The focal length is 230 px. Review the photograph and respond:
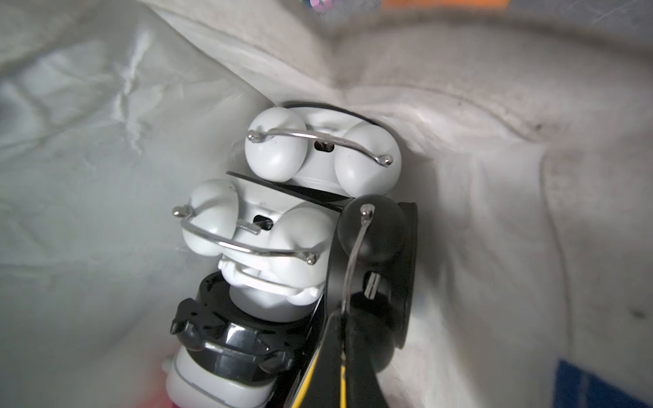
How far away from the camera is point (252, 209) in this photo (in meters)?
0.159

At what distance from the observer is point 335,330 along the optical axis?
0.085m

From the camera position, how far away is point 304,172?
0.514ft

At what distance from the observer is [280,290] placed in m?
0.154

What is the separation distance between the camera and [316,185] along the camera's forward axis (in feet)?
0.518

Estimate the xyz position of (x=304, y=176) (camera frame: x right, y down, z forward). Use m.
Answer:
(-0.021, -0.014, 0.157)

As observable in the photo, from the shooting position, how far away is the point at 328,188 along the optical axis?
0.513 feet

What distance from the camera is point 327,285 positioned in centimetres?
13.0

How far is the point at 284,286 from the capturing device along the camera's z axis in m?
0.153

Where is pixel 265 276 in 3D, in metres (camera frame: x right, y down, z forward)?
(-0.049, 0.050, 0.157)

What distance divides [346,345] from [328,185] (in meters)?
0.094

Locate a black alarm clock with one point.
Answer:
(381, 248)
